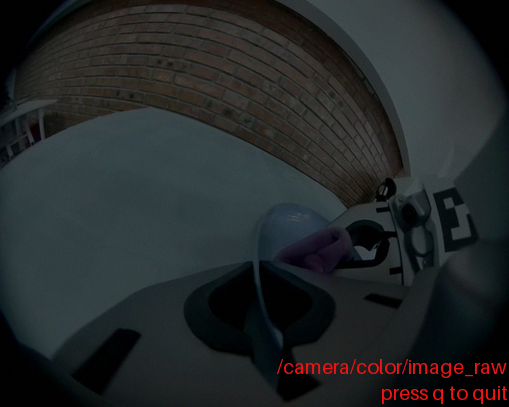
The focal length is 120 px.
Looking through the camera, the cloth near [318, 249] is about 9.6 cm away.
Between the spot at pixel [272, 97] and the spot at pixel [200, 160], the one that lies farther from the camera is the spot at pixel [272, 97].
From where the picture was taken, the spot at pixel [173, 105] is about 37.7 cm away.
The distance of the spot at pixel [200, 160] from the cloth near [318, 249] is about 24.7 cm.
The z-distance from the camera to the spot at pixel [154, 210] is 10.8 cm.
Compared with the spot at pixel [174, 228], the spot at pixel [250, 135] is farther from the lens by 41.3 cm.
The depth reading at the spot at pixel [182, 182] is 15.8 cm.
